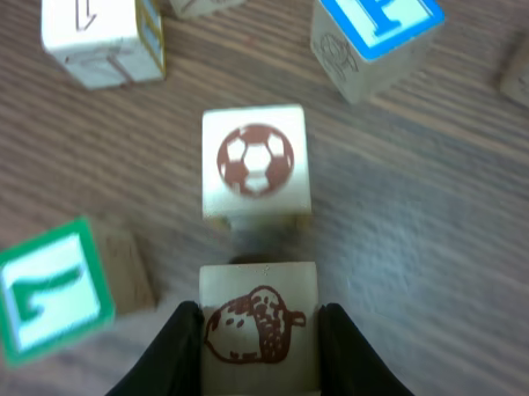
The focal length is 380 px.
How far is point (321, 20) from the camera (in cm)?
12.1
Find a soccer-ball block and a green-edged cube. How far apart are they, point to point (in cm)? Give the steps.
Soccer-ball block: at (256, 166), depth ~ 10.3 cm
Green-edged cube: at (67, 281), depth ~ 9.7 cm
Difference across the image ~ 5.8 cm
Depth difference = 10.3 - 9.7 = 0.6 cm
Distance = sqrt(difference across the image**2 + depth difference**2) = sqrt(5.8**2 + 0.6**2) = 5.8 cm
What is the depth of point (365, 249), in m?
0.126
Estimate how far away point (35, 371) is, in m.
0.121
